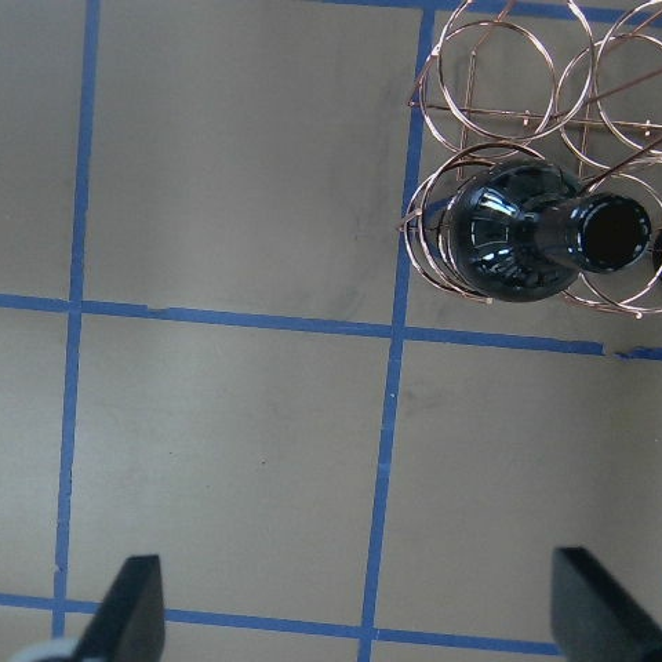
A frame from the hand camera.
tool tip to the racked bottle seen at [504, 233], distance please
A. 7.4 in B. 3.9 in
A.
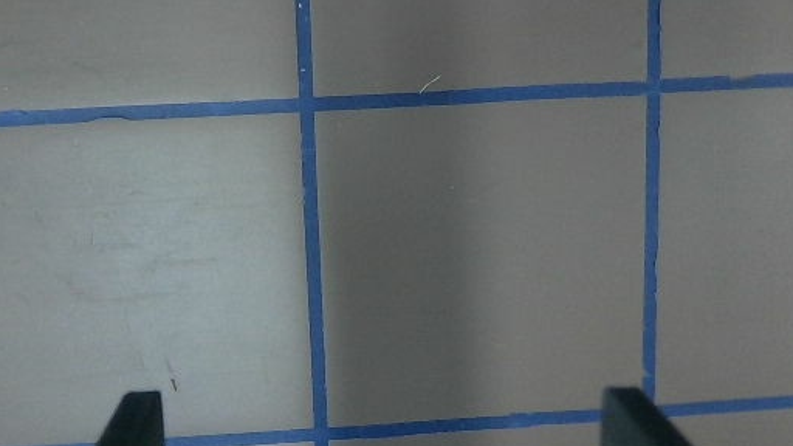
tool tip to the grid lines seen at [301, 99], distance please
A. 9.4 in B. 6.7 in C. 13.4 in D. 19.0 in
C.
